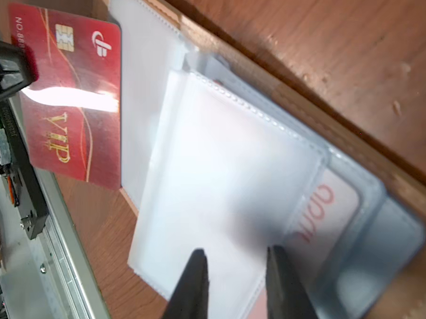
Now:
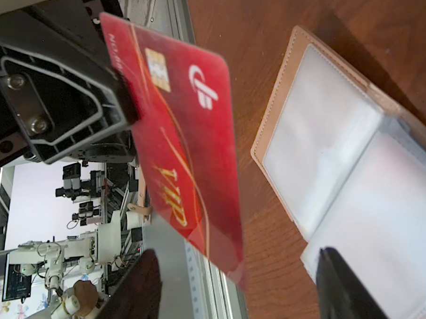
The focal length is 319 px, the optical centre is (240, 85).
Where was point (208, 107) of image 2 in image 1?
moved
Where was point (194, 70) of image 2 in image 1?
moved
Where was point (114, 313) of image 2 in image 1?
on the gripper
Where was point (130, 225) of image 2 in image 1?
out of view
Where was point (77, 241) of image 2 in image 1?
out of view
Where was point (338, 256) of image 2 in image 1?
on the gripper
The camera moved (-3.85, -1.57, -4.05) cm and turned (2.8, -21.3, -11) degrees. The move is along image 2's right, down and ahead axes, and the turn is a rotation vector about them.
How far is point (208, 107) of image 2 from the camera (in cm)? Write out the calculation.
Match in image 1: it moved, so can't triangulate
Estimated depth ≈ 9.0 cm
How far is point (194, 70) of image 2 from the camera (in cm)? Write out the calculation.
Match in image 1: it moved, so can't triangulate
Estimated depth ≈ 8.8 cm
